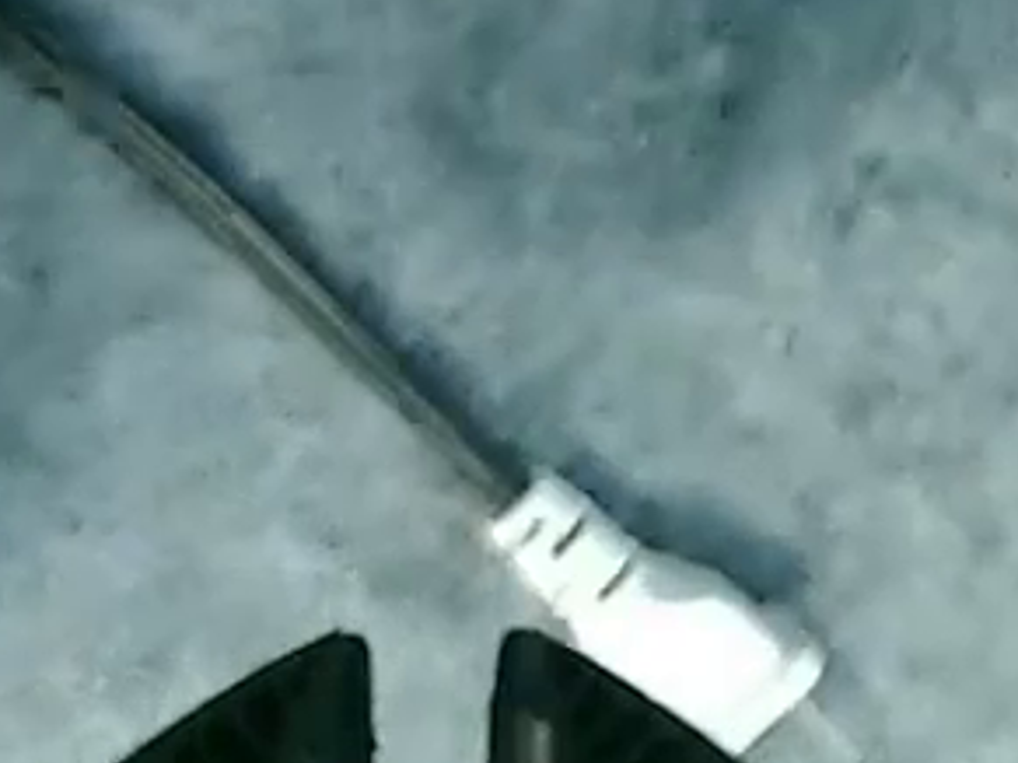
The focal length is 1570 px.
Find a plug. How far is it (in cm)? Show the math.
Location: (659, 621)
Edge pixels: (503, 515), (794, 709)
Apparent size = √((794 − 503)² + (709 − 515)²) = 350 px
True size ≈ 4.1 cm
Distance from the camera = focal length × true size / apparent size = 1570 × 4.1 / 350 = 18.4 cm
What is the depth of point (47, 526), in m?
0.16
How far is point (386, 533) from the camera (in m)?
0.17
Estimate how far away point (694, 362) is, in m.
0.17
